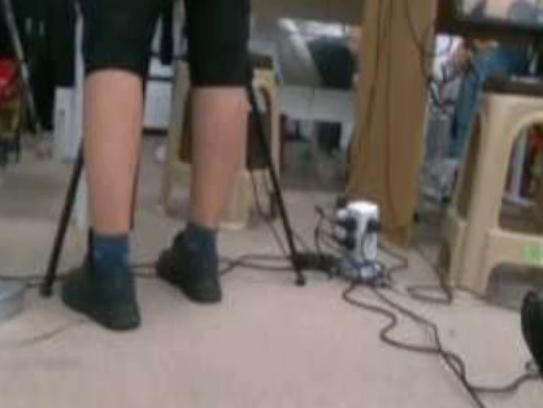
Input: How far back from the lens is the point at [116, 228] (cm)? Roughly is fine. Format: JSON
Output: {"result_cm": 119}
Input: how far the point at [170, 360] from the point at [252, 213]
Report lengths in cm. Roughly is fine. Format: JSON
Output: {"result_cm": 100}
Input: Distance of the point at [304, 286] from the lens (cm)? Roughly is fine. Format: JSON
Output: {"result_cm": 153}
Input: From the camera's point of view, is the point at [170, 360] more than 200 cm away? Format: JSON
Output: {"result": false}
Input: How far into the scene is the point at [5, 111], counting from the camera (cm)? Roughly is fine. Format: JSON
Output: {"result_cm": 242}
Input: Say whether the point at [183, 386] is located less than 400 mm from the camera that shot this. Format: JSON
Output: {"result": false}
